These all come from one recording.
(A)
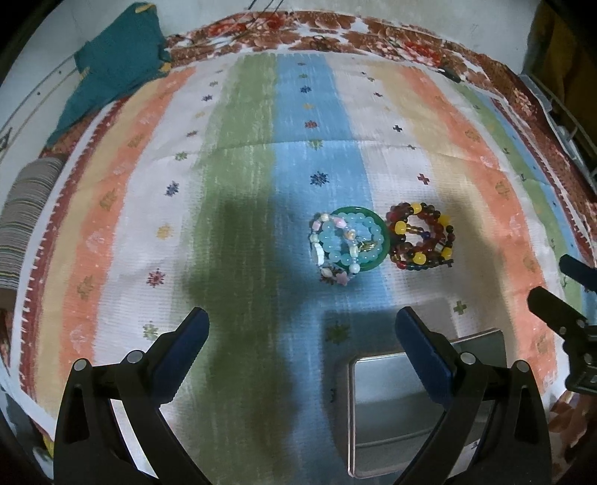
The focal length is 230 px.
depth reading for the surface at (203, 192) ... 0.25 m
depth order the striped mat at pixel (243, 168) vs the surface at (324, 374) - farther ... the striped mat at pixel (243, 168)
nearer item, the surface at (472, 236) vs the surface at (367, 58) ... the surface at (472, 236)
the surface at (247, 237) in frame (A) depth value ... 0.23 m
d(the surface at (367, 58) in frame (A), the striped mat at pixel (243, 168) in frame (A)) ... 0.52 m
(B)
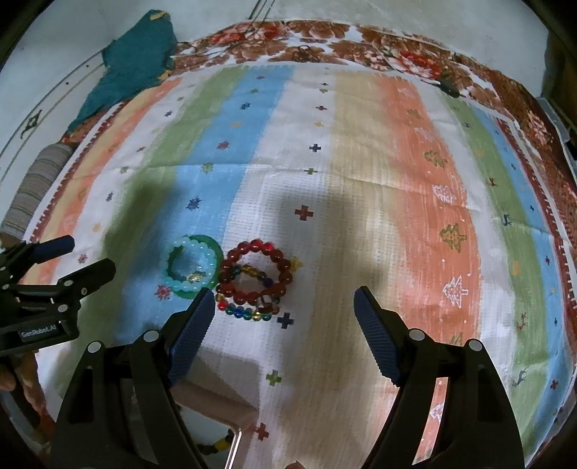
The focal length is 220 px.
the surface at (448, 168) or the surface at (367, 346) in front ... the surface at (367, 346)
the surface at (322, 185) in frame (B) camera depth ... 0.26 m
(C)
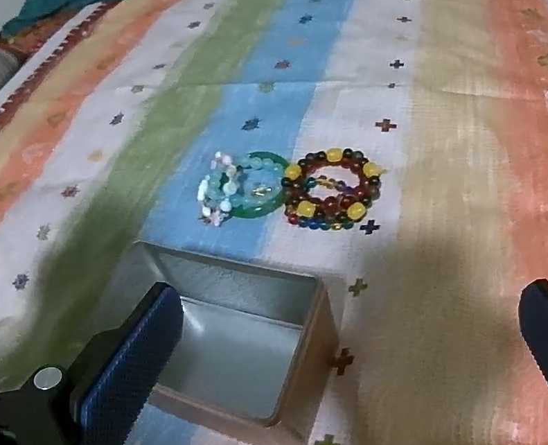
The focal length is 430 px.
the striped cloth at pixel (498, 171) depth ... 0.33 m
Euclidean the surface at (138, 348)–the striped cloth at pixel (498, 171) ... 0.33 m
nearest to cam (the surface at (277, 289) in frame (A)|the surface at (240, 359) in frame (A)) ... the surface at (240, 359) in frame (A)
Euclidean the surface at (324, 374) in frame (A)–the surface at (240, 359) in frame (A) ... 0.07 m
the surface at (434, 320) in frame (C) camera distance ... 0.27 m
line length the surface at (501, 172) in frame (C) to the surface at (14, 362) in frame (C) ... 0.46 m
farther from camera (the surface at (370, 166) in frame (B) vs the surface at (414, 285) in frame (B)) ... the surface at (370, 166) in frame (B)
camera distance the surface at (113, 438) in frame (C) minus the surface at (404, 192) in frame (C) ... -0.26 m
